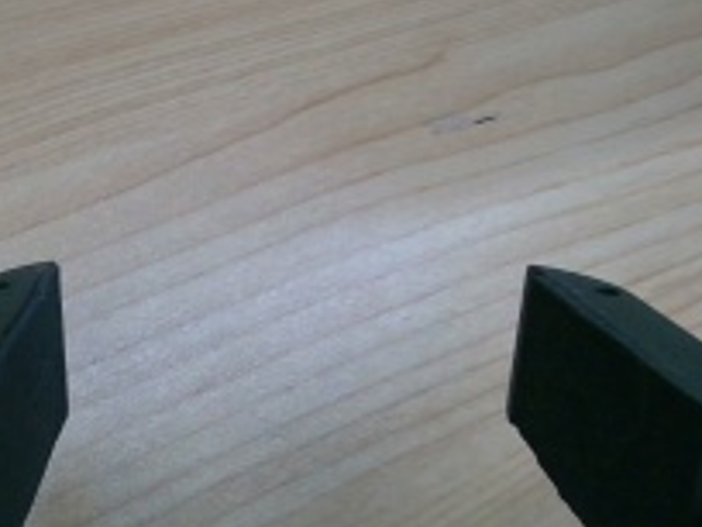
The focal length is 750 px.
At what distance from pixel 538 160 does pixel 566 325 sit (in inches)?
3.90

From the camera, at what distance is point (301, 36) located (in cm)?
18.1

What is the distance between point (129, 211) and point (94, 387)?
37 mm

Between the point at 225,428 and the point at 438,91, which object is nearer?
the point at 225,428

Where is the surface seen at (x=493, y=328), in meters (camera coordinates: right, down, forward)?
(0.026, 0.013, 0.149)

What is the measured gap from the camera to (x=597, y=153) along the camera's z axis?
0.185 m

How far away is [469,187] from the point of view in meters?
0.168

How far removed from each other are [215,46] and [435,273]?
0.073 metres

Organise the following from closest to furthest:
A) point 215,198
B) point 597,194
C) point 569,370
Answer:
1. point 569,370
2. point 215,198
3. point 597,194

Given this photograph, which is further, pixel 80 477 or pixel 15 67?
pixel 15 67

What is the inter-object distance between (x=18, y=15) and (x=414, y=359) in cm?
11.5

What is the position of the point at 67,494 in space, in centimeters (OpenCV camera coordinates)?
(-4.4, 3.6, 10.9)

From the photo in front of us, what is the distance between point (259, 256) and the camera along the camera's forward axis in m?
0.143

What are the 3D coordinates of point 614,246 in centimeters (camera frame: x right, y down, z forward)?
(5.4, -0.4, 17.0)

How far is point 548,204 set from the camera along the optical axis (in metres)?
0.172

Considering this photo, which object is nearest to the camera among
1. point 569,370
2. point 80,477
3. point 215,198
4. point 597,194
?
point 569,370

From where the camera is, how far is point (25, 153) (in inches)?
5.55

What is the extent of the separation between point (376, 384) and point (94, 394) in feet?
0.163

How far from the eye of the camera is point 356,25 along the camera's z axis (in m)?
0.188

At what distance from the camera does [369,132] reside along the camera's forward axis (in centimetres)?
16.9

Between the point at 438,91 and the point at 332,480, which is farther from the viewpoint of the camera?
the point at 438,91

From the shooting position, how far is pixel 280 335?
0.135 metres

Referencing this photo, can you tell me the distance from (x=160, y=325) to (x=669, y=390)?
0.084 metres
